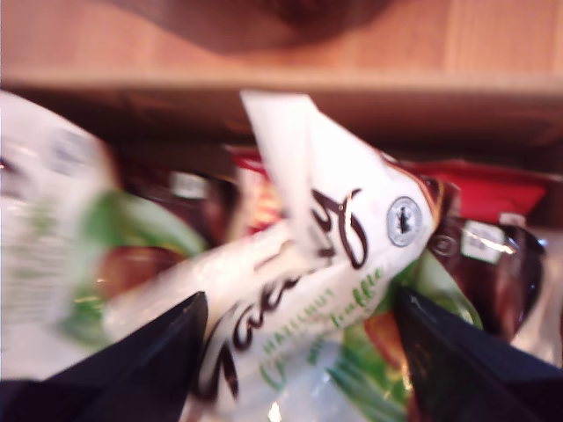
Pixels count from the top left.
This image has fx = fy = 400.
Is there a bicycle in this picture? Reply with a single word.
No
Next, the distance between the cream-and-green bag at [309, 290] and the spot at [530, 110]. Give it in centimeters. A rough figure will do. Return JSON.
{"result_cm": 9}
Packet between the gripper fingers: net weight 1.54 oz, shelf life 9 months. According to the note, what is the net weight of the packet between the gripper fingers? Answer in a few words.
1.54 oz
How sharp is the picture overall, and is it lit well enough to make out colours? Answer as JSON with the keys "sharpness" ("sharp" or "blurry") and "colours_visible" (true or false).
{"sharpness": "blurry", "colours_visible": true}
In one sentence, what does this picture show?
A blurry close-up shows a white and green sweet packet with dark lettering between two dark gripper fingers, above a box holding other colourful packets on a wooden surface.
